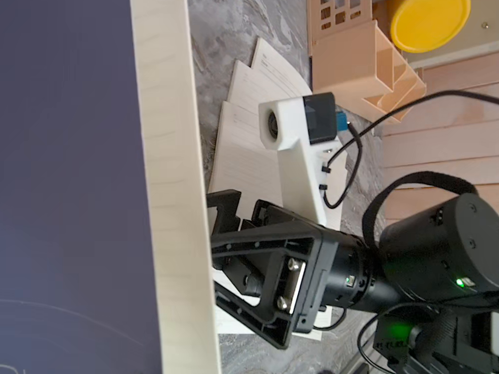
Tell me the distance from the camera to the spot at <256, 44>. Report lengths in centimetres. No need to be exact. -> 39 centimeters
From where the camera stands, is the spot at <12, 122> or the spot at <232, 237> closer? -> the spot at <12, 122>
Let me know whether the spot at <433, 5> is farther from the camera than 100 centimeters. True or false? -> false
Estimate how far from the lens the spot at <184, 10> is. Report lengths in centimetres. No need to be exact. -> 9 centimeters
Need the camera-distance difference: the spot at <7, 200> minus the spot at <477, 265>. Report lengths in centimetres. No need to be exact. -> -7 centimeters
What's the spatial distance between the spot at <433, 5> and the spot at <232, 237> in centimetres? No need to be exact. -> 44 centimeters
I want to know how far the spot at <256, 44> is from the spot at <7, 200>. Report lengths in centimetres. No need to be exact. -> 32 centimeters
